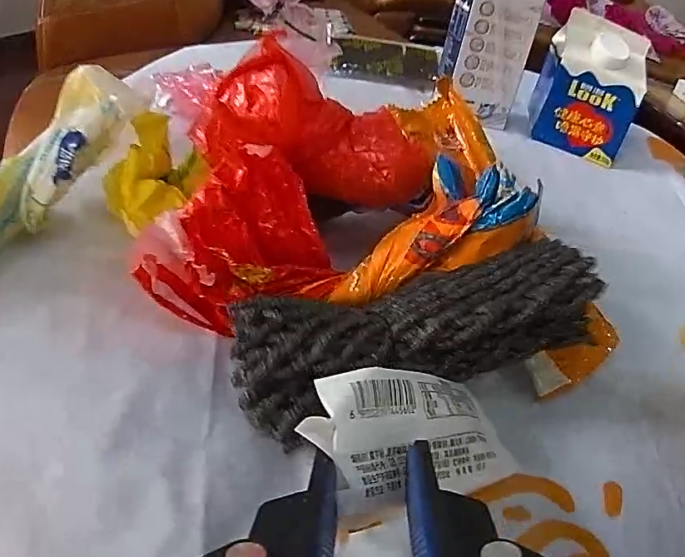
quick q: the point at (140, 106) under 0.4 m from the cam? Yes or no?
yes
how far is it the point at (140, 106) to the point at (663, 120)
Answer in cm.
approx 152.8 cm
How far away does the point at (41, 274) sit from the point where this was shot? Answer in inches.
Depth: 7.1 in.
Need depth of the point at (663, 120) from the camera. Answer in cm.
Roughly 124.8 cm from the viewpoint.
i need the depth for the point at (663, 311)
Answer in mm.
Around 237 mm.
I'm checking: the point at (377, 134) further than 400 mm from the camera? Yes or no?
no
